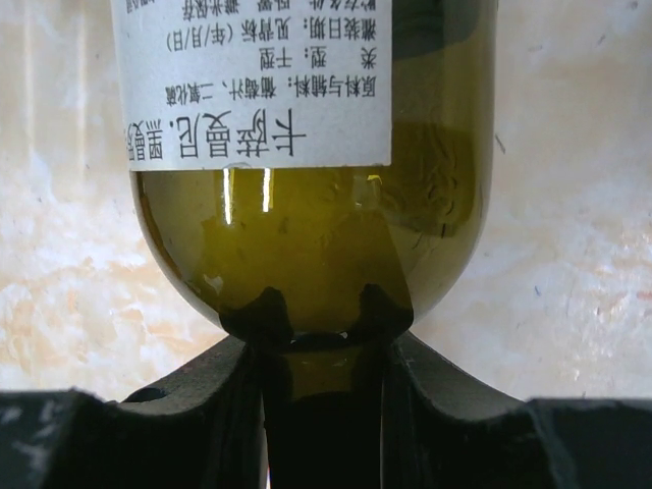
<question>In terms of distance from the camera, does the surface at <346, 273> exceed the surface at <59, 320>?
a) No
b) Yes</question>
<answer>a</answer>
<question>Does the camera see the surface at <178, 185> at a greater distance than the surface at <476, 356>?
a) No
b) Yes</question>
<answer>a</answer>
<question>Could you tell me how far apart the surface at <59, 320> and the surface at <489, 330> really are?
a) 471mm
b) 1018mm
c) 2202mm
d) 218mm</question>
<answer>d</answer>
